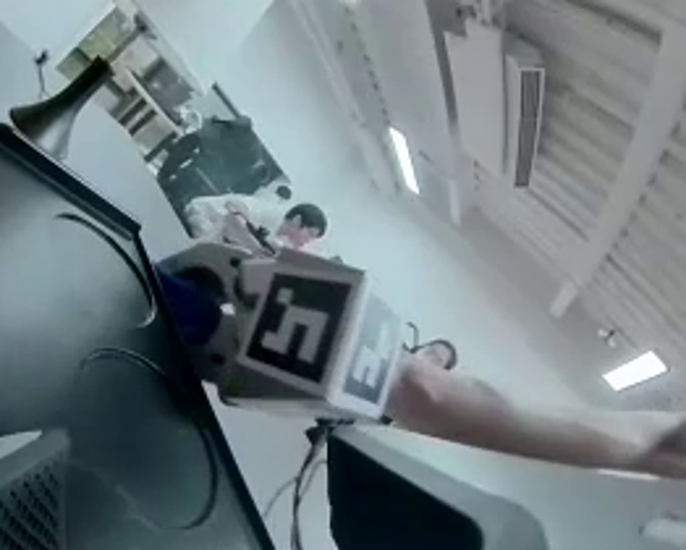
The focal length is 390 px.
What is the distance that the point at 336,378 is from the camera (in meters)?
0.182

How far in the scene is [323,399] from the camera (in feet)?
0.586

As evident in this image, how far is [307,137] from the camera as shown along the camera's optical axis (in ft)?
14.903

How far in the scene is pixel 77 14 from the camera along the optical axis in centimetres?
229.7

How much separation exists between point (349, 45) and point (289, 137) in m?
1.304

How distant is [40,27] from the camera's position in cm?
216.2

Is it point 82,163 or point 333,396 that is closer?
point 333,396

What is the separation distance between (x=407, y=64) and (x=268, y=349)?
3.660m

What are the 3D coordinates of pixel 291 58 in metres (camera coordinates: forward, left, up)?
(3.637, 0.396, 2.152)

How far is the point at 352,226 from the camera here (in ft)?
15.452

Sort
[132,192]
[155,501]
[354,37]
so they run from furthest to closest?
1. [354,37]
2. [132,192]
3. [155,501]

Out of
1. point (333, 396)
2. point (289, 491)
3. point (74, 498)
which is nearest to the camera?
point (74, 498)

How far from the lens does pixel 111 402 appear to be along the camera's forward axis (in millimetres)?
136

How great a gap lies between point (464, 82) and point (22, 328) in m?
3.226

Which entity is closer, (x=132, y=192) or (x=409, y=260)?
(x=132, y=192)

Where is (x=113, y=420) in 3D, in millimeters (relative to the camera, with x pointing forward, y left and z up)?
(132, 84, -60)

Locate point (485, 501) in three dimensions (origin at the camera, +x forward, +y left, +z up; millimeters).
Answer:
(80, -31, -45)

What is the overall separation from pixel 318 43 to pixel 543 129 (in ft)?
6.773

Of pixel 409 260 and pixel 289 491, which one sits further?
pixel 409 260

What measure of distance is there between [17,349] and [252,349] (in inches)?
4.75

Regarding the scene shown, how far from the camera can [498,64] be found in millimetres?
2407

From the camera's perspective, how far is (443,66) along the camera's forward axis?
117.35 inches

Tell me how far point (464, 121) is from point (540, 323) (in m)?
2.309
